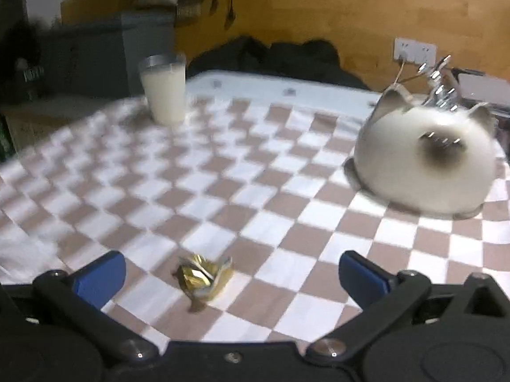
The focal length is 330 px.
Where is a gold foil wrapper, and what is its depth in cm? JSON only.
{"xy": [205, 276], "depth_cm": 25.6}
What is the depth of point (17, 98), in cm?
154.6
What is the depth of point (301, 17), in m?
1.241
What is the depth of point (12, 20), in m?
1.573
